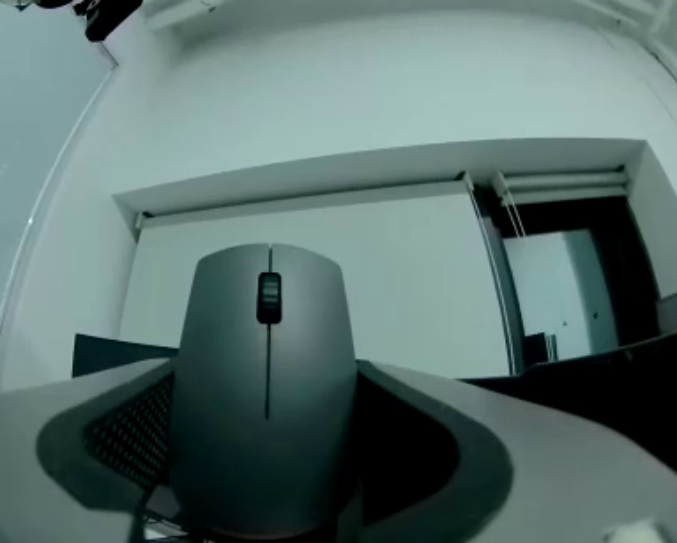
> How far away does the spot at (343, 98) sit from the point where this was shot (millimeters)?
840 millimeters
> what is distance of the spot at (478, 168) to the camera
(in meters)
0.861 meters
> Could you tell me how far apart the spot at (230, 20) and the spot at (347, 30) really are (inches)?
34.5 inches
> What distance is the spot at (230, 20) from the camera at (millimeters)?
1186 millimeters
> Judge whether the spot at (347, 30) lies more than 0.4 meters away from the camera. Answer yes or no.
Yes
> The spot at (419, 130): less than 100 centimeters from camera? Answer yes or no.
Yes
